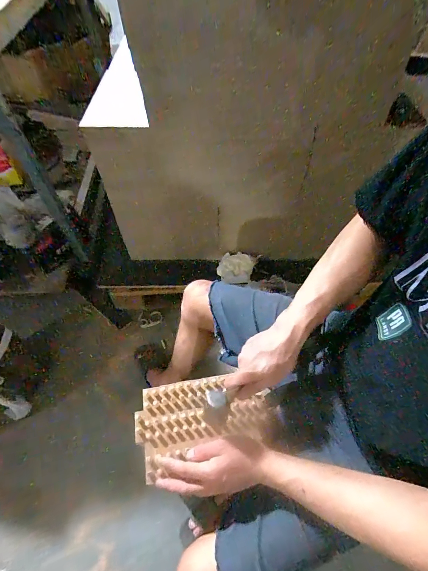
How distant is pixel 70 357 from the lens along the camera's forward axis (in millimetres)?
987

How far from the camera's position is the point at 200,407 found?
0.479 m

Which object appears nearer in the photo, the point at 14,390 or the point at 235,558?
the point at 235,558

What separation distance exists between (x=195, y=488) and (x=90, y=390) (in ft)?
2.443

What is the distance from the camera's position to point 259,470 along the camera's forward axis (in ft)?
1.249

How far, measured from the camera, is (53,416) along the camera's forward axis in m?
0.923

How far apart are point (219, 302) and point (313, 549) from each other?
46.2cm

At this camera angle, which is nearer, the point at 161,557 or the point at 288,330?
the point at 288,330

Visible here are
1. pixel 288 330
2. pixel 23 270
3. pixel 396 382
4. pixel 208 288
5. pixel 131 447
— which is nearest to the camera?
pixel 396 382

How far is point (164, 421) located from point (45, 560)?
2.291 ft

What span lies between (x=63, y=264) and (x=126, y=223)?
0.960 feet

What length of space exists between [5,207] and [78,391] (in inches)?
25.25

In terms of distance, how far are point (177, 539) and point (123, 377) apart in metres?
0.552

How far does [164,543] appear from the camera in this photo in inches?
29.30

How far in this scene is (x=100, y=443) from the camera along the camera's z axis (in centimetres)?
96.1

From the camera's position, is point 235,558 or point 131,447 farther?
point 131,447

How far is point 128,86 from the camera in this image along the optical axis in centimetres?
111.2

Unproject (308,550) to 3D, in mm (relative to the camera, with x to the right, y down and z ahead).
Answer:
(135, 379, 365)

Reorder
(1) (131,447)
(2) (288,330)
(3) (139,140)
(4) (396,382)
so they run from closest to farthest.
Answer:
(4) (396,382) < (2) (288,330) < (3) (139,140) < (1) (131,447)

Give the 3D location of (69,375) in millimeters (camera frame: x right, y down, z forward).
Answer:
(-495, 316, 976)

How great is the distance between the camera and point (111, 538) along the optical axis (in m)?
0.757

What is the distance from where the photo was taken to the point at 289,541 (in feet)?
1.222

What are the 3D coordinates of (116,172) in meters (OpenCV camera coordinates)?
(-0.304, -0.340, 0.962)
